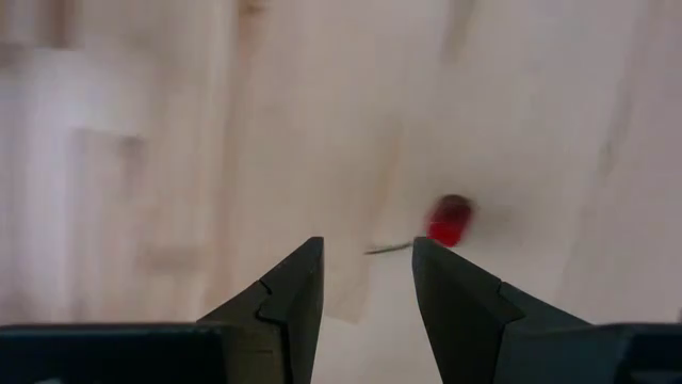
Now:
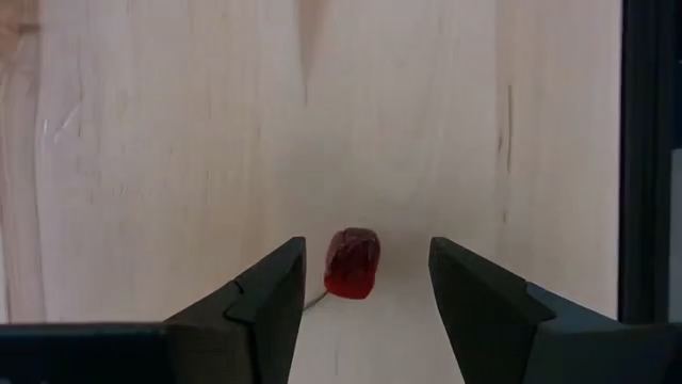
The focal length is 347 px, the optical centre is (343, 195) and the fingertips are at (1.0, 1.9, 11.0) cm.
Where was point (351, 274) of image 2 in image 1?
[444, 228]
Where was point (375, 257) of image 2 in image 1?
[466, 218]
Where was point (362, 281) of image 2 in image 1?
[452, 234]
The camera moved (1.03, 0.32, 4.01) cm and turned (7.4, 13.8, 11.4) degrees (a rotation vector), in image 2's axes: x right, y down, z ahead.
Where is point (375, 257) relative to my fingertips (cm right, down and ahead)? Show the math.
Same point in image 1: (466, 218)
Lens distortion: small, but the parallax is too slight for a reliable depth
Depth by eye ~ 12.4 cm
Right of the camera = (x - centre x) * depth / focal length = (375 - 343) * 12.4 / 347 = 1.1 cm
Down from the camera = (y - centre y) * depth / focal length = (257 - 195) * 12.4 / 347 = 2.2 cm
Offset = (right, down, depth) - fingertips = (1.1, 2.2, 12.4) - (1.0, 1.9, 11.0) = (0.1, 0.3, 1.4) cm
Would the fingertips close on that exact spot? maybe
